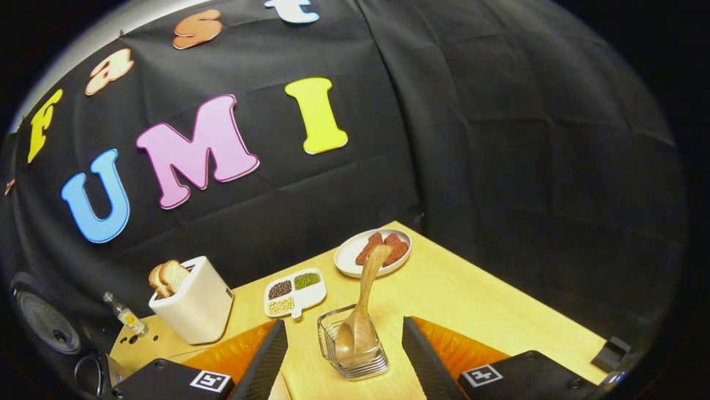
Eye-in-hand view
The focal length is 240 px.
The range from the camera to the table at (493,303) is 32.3 cm.
The plate at (351,257) sits 59.4 cm from the camera.
Measured in 3D, the distance from the wooden spoon at (363,303) to the plate at (351,257) is 31.7 cm.
